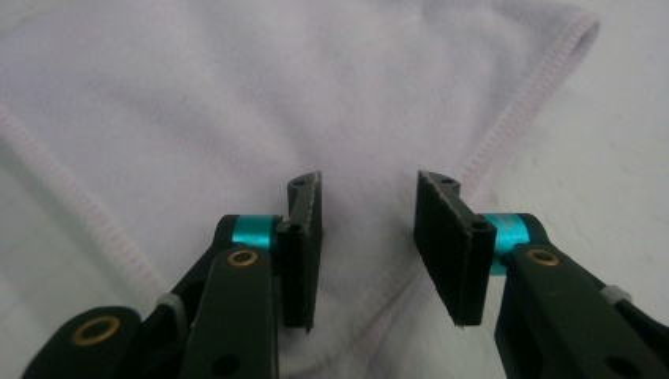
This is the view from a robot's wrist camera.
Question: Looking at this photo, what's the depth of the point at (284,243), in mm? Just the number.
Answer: 72

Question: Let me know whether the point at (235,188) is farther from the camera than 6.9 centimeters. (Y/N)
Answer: Y

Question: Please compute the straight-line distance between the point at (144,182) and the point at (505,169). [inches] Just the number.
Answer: 5.5

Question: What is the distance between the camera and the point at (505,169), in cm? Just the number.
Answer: 14.5

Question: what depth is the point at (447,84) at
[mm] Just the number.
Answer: 150

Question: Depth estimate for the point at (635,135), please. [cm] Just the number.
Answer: 15.7

